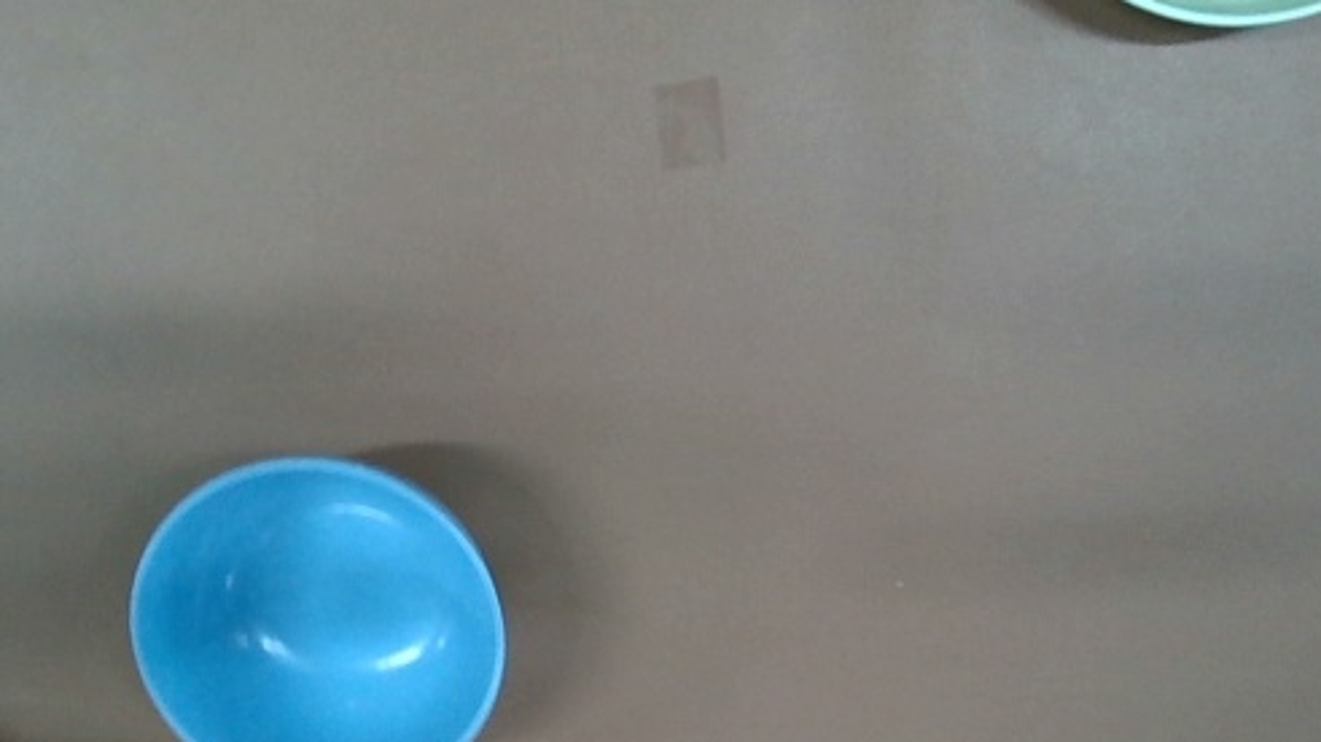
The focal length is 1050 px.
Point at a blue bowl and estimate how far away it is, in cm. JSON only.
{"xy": [316, 625], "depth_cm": 42.4}
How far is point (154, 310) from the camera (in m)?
0.395
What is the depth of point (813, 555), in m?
0.428
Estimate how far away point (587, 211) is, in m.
0.387
